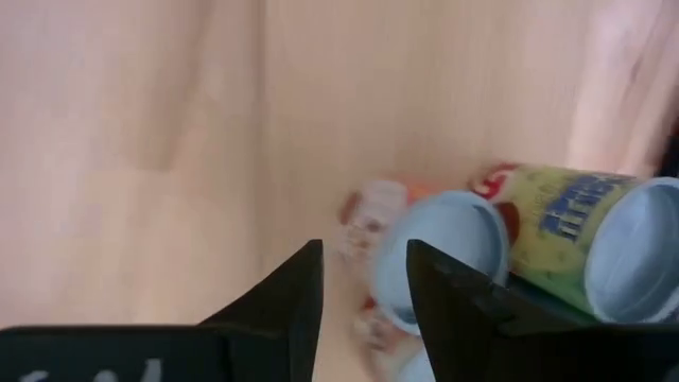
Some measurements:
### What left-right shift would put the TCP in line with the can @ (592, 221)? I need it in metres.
Right: 0.088 metres

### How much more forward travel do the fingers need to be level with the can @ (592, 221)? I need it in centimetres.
About 2.4 centimetres

